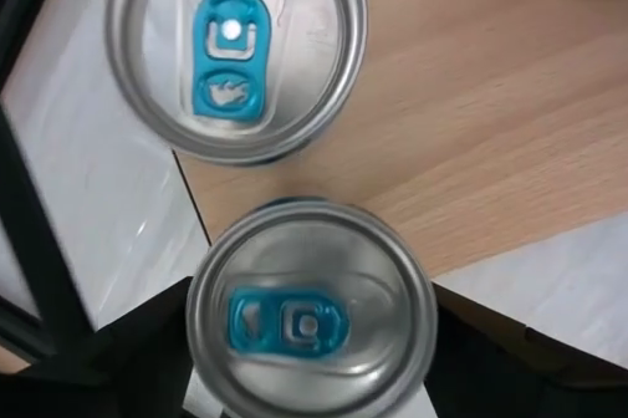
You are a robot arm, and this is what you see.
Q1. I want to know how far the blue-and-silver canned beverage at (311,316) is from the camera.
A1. Around 7.8cm.

